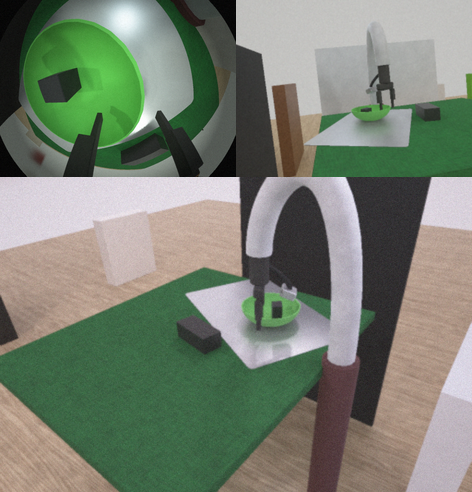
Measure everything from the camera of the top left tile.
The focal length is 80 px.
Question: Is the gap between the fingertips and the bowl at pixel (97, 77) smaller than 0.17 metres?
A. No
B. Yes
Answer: B

